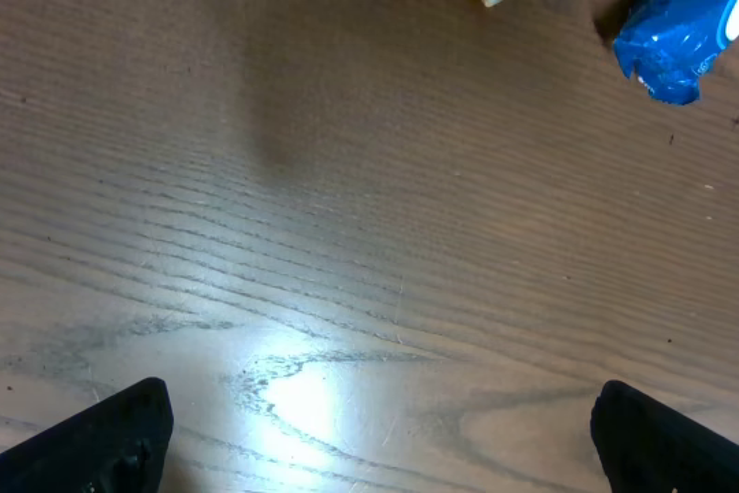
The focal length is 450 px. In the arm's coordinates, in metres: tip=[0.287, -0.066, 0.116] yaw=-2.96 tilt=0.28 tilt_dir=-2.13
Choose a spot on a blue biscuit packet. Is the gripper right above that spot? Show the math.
Blue biscuit packet: at (679, 32)
Going straight down, the gripper lands at: (327, 251)
Gap right in the picture ≈ 0.144 m
Gap up in the picture ≈ 0.098 m
Picture right, in the arm's axes = (cos(yaw), sin(yaw)) = (cos(-2.96), sin(-2.96)) = (-0.984, -0.181)
Picture up, in the arm's axes = (-sin(yaw), cos(yaw)) = (0.181, -0.984)
Move = gap right · picture right + gap up · picture up = 0.144 · (-0.984, -0.181) + 0.098 · (0.181, -0.984) = (-0.124, -0.122) m
New position = tip + move = (0.287, -0.066) + (-0.124, -0.122) = (0.163, -0.188) m
Distance to move = √((-0.124)² + (-0.122)²) = 0.174 m
Lined up (within 0.02 m)? 0.174 ≥ 0.02, so no
